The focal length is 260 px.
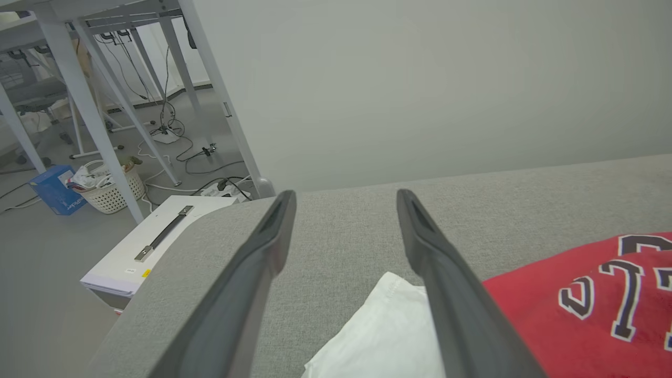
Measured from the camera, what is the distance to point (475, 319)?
56mm

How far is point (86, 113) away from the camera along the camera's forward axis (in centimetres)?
75.6

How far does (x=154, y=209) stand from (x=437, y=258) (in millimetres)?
1339

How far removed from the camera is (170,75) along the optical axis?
98.95 inches

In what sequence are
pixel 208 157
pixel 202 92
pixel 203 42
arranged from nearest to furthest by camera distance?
1. pixel 203 42
2. pixel 208 157
3. pixel 202 92

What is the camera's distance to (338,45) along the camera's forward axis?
1.584ft

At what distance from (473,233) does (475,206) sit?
53 mm

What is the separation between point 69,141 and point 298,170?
2.538 meters

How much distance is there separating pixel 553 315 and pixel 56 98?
2670 mm

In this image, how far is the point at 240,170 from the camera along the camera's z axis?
4.208 feet

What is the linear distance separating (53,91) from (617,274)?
272.6cm

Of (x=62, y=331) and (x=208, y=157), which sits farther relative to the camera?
(x=208, y=157)

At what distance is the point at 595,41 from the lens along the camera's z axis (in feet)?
1.416

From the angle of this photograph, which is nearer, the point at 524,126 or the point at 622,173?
the point at 622,173

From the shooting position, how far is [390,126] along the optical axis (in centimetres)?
57.2

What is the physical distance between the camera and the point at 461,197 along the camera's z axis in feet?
1.151

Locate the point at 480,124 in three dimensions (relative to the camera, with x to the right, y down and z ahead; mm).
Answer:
(312, -121, 547)

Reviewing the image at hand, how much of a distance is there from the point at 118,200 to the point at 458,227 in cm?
140.9

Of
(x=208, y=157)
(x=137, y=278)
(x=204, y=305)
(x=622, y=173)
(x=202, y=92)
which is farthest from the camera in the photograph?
(x=202, y=92)

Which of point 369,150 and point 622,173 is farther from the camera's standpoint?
point 369,150

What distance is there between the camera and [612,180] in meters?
0.331

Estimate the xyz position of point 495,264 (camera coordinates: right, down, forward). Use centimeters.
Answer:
(16.1, 8.5, 25.4)

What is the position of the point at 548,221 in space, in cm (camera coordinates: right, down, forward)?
(24.4, 4.8, 28.6)
